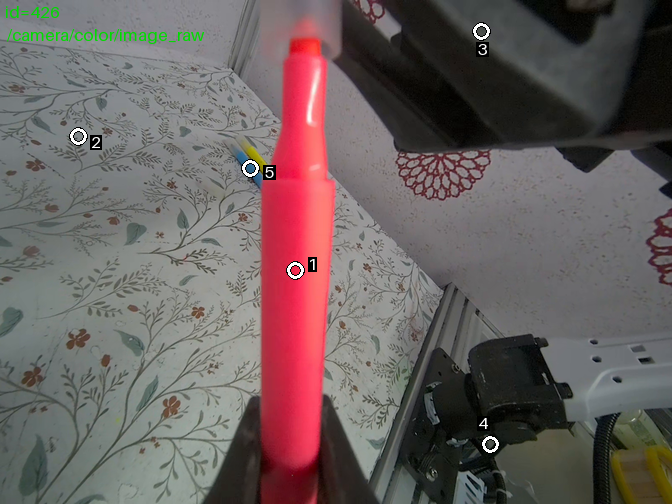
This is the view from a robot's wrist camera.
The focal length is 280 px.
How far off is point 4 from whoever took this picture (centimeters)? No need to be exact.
In this image, the depth of point 4 is roughly 43cm.

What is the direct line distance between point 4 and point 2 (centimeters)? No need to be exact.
From point 4 to point 2 it is 67cm.

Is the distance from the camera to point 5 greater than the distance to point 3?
Yes

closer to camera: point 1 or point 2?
From the camera's viewpoint, the closer of point 1 and point 2 is point 1.

